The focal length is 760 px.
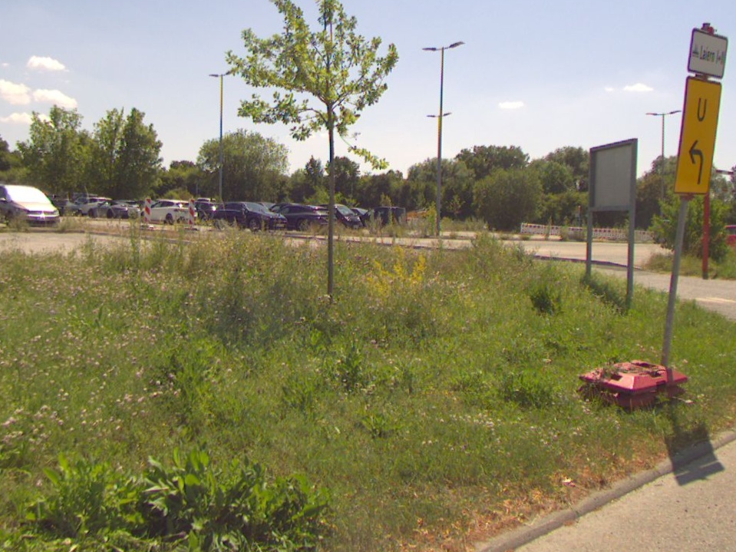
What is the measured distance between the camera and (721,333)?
32.3 feet

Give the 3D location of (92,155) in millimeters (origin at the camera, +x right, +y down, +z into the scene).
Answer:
(-23492, -9831, 62051)

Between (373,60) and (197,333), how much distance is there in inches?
127

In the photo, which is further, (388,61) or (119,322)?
(388,61)

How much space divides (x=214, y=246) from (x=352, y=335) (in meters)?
3.21

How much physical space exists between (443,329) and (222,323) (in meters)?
2.46

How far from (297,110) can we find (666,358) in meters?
4.49

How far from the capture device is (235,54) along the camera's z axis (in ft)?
27.8

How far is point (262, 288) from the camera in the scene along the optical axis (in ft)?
27.8

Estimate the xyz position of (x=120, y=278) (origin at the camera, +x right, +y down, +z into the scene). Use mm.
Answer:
(-2794, 38, 8358)

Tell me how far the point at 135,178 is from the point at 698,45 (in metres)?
61.3

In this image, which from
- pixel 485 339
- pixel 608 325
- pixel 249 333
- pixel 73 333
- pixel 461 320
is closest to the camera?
pixel 73 333

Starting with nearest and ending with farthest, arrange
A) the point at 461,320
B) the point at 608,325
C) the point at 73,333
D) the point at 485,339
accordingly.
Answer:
1. the point at 73,333
2. the point at 485,339
3. the point at 461,320
4. the point at 608,325

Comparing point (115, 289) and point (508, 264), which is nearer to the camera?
point (115, 289)

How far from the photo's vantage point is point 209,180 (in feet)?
243

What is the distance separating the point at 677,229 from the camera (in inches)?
932

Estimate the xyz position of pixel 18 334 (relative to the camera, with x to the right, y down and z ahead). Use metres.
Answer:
(-2.67, 0.44, 5.57)

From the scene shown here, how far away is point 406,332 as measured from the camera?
777 cm

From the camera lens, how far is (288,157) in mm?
77299

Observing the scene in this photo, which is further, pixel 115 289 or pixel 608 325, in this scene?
pixel 608 325

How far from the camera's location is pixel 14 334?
554 cm

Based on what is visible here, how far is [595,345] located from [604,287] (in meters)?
3.40

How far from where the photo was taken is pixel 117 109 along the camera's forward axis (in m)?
62.5
